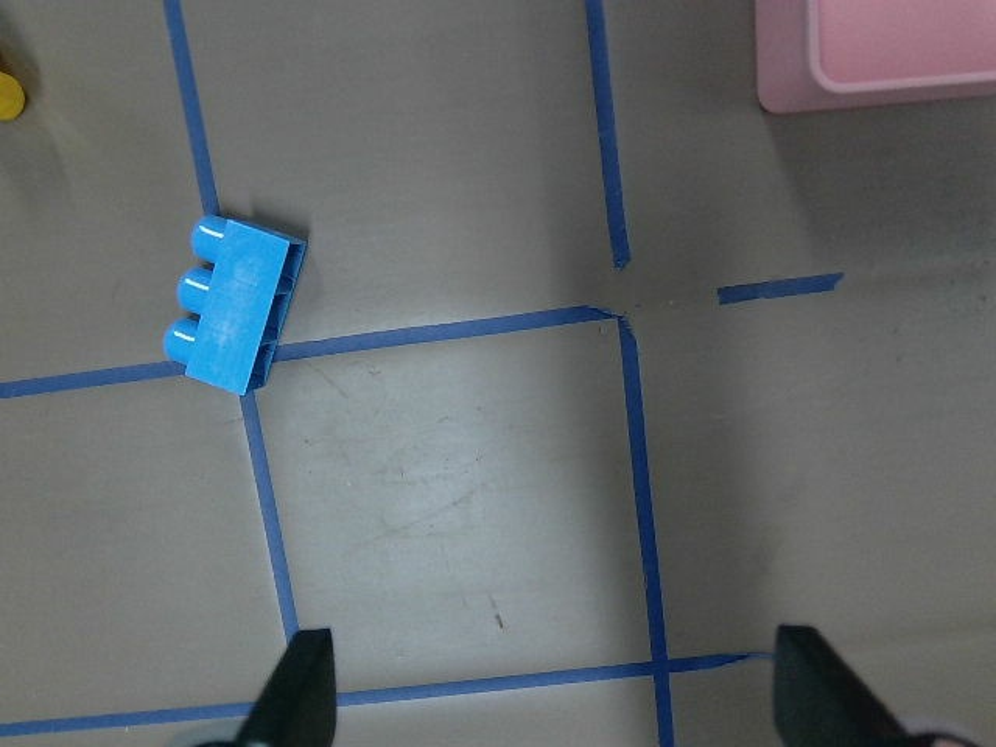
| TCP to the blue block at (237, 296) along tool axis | 25.7 centimeters |
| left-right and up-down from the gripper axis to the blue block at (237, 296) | left by 16.4 centimeters, up by 7.4 centimeters |
